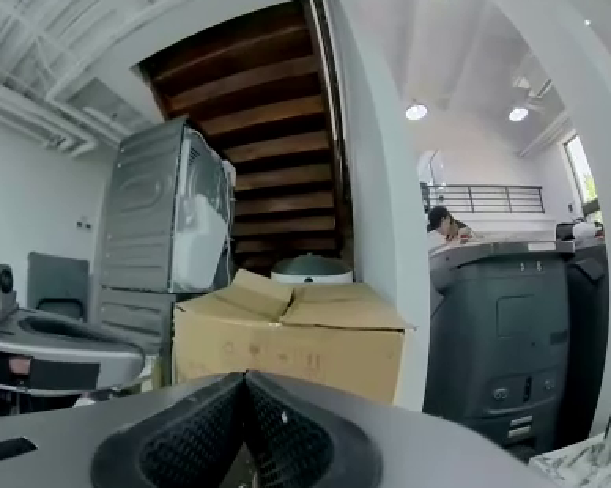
Please verify whether the lens is less than 29 centimeters from the spot at pixel x=200, y=372. Yes or no? no
I need the actual distance from the spot at pixel x=126, y=254 to the spot at pixel x=96, y=158, not the on-screen one. Give it in cm. roughly 224 centimeters
Hey, which is nearer the camera, the spot at pixel x=126, y=254 or the spot at pixel x=444, y=142? the spot at pixel x=126, y=254
How far does the spot at pixel x=325, y=162 sit from the spot at pixel x=299, y=241, in cm? roughly 96 centimeters
The spot at pixel x=299, y=241 and the spot at pixel x=37, y=351: which is further from the camera? the spot at pixel x=299, y=241
Guess how far the spot at pixel x=325, y=162 is from the lens. Give it in cm. roughly 197 centimeters
What distance is the spot at pixel x=96, y=158 from the camera at, in cm? roughly 200 centimeters
